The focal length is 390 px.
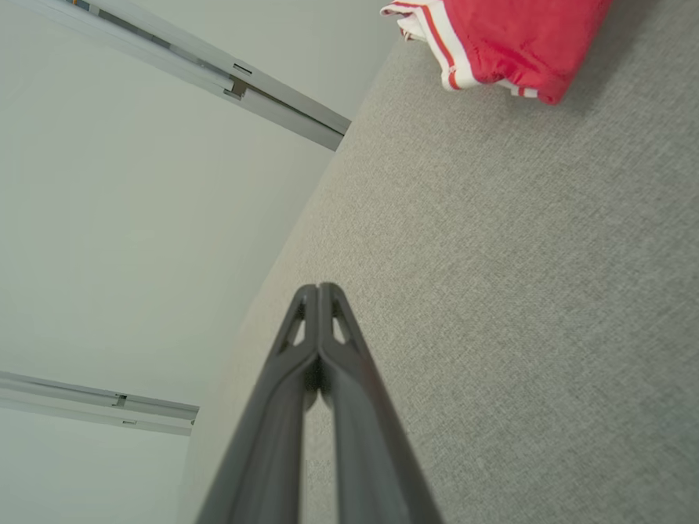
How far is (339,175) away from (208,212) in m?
0.53

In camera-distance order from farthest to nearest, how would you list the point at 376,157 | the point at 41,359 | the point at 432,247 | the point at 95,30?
the point at 41,359
the point at 95,30
the point at 376,157
the point at 432,247

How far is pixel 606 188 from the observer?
175 millimetres

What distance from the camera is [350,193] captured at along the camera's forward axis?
37.3 centimetres

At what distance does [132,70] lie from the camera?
64.9 cm

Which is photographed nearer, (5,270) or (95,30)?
(95,30)

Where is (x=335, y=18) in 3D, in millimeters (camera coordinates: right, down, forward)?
(-26, -433, 685)

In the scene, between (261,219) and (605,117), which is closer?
(605,117)

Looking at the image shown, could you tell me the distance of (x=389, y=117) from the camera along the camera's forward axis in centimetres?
35.6

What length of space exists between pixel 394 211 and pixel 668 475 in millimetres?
205

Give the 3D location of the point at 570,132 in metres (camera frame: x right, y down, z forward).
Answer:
(0.104, -0.062, 0.195)

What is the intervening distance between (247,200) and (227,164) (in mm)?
94

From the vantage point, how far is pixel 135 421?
107.1 centimetres

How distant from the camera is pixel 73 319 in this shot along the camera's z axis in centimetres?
92.8

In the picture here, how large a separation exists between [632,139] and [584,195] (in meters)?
0.03

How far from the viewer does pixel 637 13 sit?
7.17 inches

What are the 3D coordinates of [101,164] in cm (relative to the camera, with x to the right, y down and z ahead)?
(-49.8, -19.8, 72.3)

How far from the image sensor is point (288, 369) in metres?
0.08

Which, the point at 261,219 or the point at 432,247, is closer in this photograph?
the point at 432,247

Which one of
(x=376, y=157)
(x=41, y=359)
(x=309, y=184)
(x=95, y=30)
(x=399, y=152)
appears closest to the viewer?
(x=399, y=152)

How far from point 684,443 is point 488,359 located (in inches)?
3.00

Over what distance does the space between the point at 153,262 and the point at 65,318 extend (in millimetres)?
300

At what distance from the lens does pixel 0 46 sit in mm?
565
